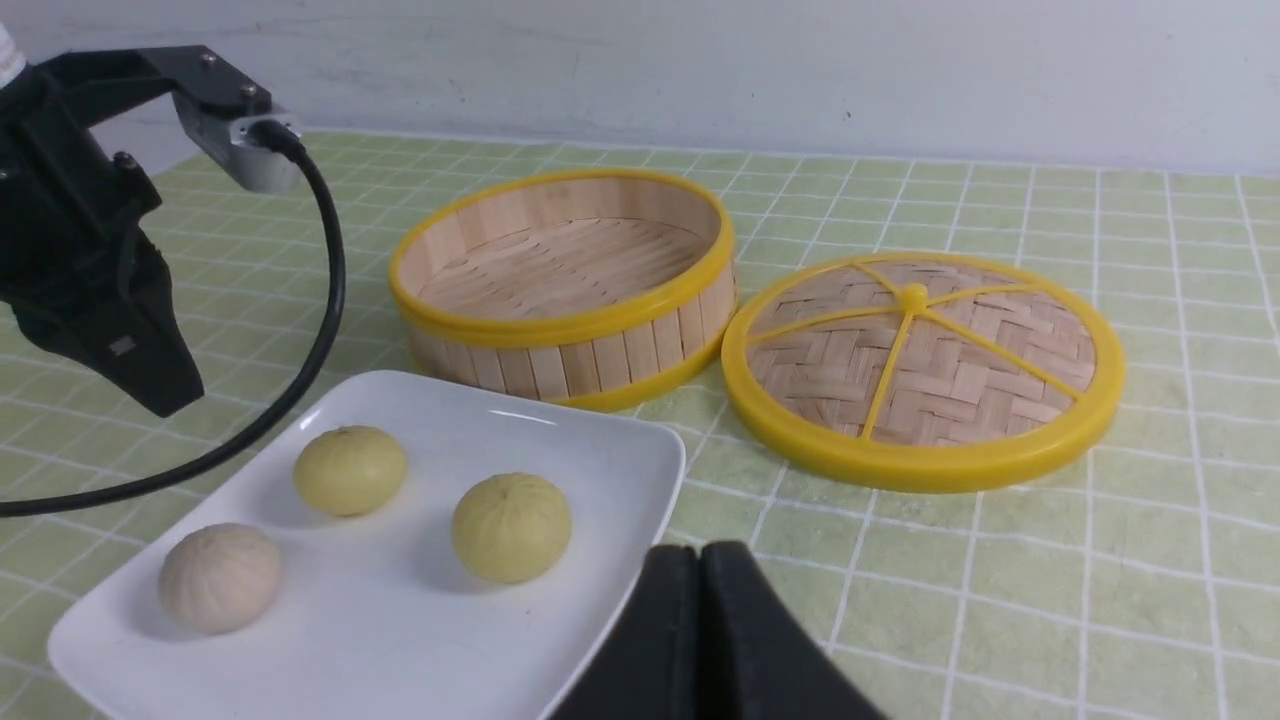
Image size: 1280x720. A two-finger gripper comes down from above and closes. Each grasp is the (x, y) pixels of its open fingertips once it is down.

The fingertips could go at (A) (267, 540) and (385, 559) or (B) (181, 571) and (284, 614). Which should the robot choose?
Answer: B

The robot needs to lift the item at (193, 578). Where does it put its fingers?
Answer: [[147, 637], [305, 553]]

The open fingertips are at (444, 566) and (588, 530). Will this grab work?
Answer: Yes

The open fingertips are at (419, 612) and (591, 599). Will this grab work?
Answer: No

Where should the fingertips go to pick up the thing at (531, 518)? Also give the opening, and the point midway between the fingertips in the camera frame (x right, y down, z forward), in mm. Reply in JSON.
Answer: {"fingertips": [[421, 555], [610, 535]], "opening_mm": 90, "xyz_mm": [-68, 80, 429]}

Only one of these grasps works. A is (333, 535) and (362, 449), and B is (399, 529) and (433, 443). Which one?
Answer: A

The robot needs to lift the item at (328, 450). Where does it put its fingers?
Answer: [[283, 490], [423, 480]]

